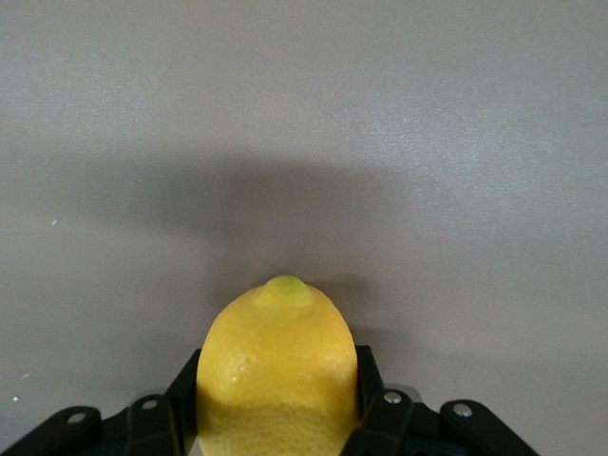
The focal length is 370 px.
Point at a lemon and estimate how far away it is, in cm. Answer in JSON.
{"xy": [277, 372], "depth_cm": 11.5}
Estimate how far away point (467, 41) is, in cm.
14.2
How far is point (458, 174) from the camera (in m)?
0.150
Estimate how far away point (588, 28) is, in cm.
13.7
